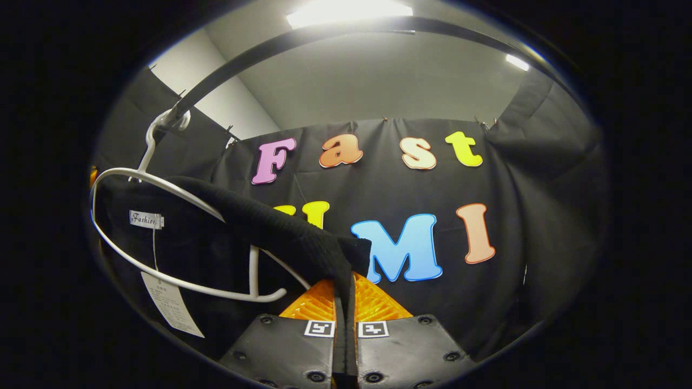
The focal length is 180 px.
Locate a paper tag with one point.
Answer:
(170, 308)

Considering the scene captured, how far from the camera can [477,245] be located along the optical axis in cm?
55.2

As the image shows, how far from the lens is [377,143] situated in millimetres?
861

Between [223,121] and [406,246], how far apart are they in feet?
6.809

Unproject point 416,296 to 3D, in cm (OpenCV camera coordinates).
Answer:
(26.5, 42.8, 53.2)

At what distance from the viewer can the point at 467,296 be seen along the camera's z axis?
475 millimetres

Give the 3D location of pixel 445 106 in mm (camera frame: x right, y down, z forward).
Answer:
(1285, -1374, 1706)

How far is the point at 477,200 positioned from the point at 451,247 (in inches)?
11.13

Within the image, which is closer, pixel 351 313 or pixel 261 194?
pixel 351 313

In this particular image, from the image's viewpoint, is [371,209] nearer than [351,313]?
No

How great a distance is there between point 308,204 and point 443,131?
35.20 inches

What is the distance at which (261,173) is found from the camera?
88.3 centimetres

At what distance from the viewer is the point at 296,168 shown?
2.857 feet

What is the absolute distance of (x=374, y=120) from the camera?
962 mm

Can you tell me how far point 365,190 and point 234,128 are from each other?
177.4 centimetres

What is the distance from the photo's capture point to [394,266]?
1.964 feet

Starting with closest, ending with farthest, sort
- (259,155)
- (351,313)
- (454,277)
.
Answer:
(351,313), (454,277), (259,155)

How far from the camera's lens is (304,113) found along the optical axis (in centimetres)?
205.0
